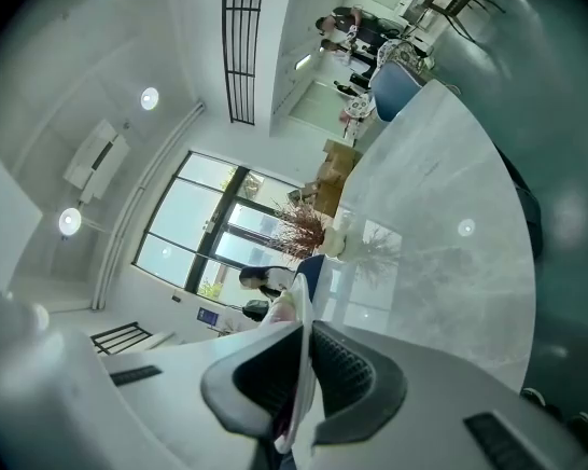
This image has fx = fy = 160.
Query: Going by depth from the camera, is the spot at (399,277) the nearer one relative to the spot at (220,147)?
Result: Yes
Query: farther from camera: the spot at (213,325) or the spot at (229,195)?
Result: The spot at (229,195)
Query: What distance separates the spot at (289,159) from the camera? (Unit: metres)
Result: 4.26 m
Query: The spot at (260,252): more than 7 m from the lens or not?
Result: No
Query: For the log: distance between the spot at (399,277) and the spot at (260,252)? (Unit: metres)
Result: 3.84 m
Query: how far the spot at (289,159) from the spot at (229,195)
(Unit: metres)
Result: 1.84 m
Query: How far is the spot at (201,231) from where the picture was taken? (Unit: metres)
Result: 3.82 m
